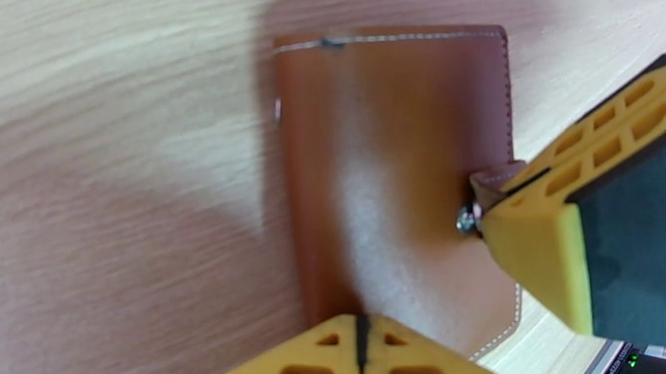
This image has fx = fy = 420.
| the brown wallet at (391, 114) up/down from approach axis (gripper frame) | Up: 1.7 in. |
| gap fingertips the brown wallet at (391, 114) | 2.0 in. |
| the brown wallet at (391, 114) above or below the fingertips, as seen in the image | Above. |
